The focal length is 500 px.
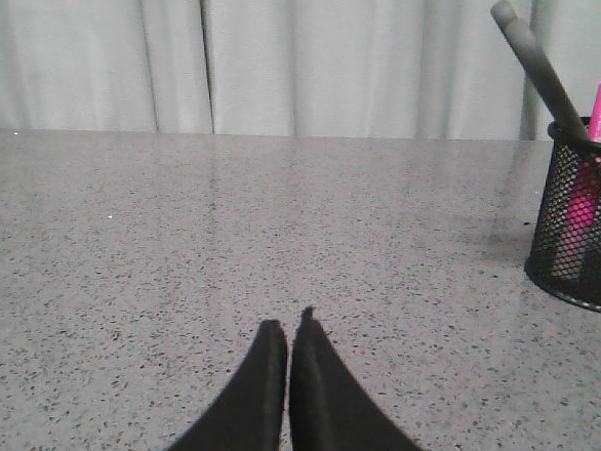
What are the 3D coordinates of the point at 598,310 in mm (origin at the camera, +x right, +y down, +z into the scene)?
(170, 48, 296)

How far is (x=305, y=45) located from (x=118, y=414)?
537 millimetres

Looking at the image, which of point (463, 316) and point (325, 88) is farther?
point (325, 88)

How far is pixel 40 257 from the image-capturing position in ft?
1.11

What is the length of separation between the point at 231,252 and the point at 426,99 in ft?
1.37

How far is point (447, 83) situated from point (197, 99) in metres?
0.32

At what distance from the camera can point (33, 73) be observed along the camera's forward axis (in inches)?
25.11

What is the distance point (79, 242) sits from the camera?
0.36 m

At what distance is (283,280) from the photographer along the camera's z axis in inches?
12.67

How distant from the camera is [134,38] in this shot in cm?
60.5

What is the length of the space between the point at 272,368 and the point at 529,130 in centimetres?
68.6

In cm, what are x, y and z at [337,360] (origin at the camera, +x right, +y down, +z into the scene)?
(0.7, 2.5, 9.4)

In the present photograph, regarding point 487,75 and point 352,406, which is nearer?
point 352,406

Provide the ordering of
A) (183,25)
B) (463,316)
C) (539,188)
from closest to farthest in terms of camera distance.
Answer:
(463,316) < (539,188) < (183,25)

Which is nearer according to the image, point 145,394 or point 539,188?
point 145,394

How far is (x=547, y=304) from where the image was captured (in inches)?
11.95

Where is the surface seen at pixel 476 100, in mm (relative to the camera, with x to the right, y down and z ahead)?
(224, -159, 648)

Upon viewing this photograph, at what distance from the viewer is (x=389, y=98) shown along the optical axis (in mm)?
640

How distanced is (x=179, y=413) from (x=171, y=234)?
0.18 meters

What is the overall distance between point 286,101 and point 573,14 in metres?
0.36

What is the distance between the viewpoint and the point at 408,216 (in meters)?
0.42

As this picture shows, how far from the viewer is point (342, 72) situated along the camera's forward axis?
64.9 cm

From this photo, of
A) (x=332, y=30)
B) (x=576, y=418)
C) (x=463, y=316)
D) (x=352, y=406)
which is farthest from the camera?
(x=332, y=30)
